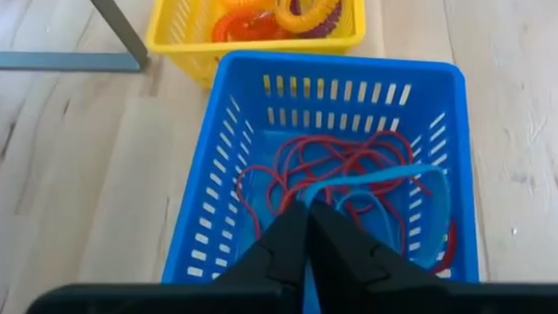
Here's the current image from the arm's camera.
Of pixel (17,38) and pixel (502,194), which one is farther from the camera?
Pixel (17,38)

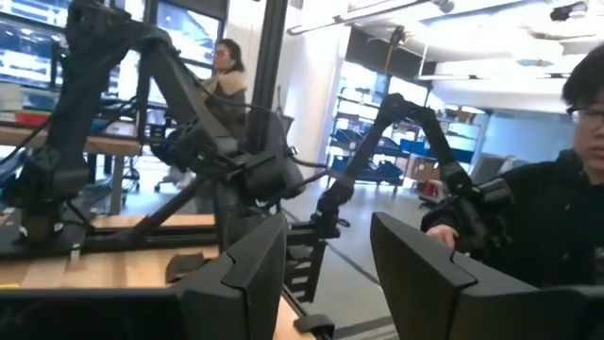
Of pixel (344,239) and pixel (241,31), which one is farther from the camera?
Pixel (241,31)

